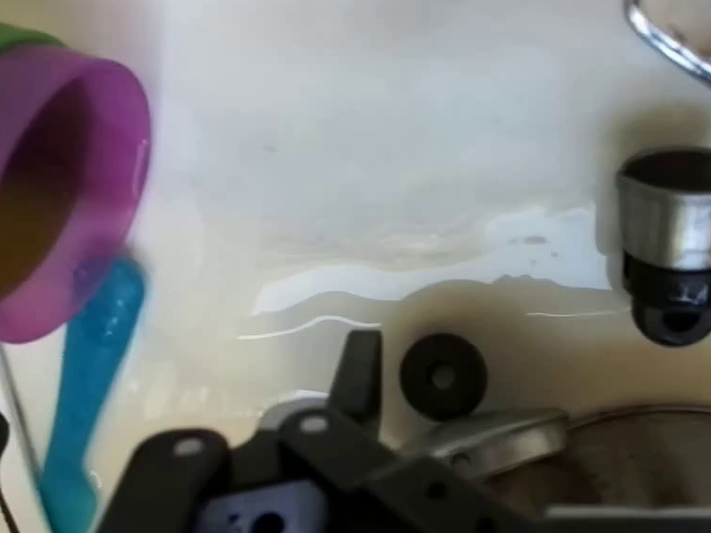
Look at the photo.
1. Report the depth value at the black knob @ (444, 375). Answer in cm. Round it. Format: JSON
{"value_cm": 25}
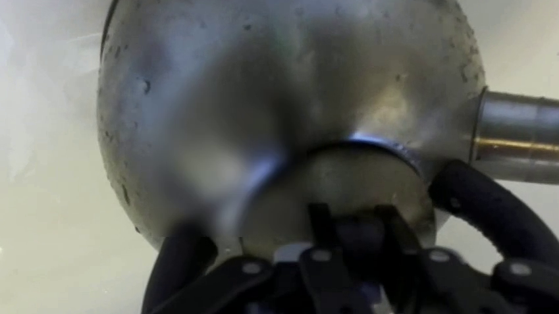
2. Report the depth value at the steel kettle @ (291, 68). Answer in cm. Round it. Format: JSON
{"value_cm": 15}
